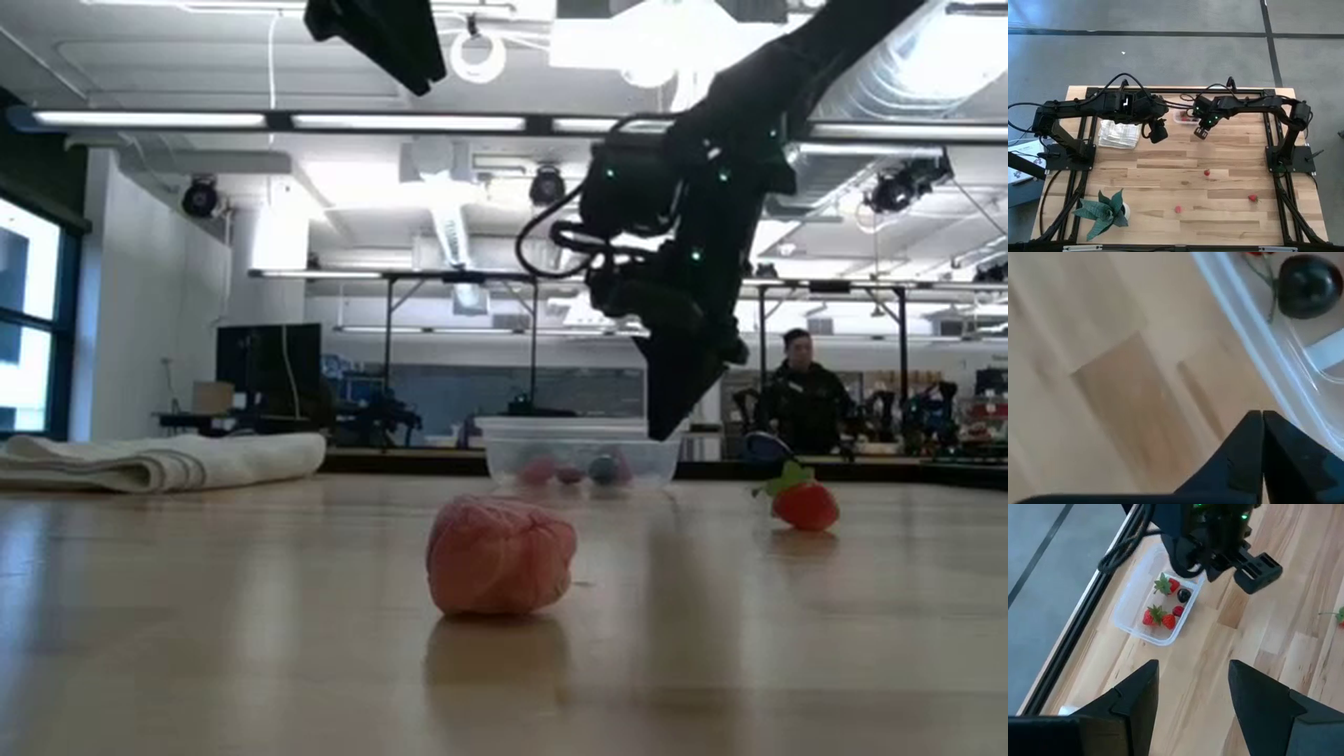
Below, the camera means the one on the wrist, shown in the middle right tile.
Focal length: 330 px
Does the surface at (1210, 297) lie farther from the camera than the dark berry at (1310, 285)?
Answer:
Yes.
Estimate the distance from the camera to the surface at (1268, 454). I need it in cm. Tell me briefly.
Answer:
Estimated at 8.5cm.
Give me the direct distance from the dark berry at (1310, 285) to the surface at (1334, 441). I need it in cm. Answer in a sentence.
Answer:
My estimate is 6.9cm.
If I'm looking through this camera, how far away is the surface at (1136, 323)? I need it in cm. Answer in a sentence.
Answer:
Its depth is about 15.5cm.
